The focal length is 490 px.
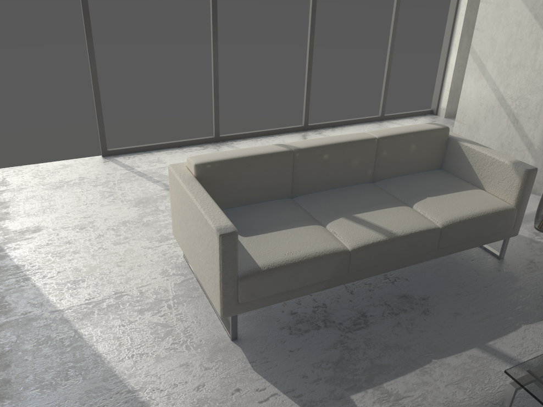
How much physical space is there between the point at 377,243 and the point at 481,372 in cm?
72

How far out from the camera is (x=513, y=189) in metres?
2.78

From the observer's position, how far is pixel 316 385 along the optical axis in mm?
2049

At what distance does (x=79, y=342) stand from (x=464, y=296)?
1955mm

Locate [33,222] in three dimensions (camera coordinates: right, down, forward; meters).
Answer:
(-1.55, 0.13, 3.17)

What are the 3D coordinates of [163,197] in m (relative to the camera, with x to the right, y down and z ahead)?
(-0.79, -0.04, 3.55)

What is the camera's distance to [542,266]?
2.90 m

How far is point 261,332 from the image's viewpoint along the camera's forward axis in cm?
233

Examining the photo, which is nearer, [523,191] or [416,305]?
[416,305]

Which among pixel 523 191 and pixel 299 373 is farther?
pixel 523 191

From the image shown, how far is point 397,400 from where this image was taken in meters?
2.00

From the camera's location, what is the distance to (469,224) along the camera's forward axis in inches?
104

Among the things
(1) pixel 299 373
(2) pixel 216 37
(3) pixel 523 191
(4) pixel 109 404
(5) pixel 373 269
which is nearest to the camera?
(4) pixel 109 404

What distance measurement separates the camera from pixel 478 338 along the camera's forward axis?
2.33m

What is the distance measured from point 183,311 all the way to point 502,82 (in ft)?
10.2

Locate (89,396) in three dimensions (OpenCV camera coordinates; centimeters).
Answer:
(-73, 78, 196)

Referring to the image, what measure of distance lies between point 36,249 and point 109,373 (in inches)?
46.5

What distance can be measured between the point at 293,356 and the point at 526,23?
307 cm

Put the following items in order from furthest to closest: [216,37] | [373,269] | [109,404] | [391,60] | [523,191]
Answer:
[391,60] > [216,37] > [523,191] > [373,269] > [109,404]

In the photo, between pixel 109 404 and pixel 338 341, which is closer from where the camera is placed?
pixel 109 404

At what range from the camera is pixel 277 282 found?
2.19 metres

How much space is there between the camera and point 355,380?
208cm

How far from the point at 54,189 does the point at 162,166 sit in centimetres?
87
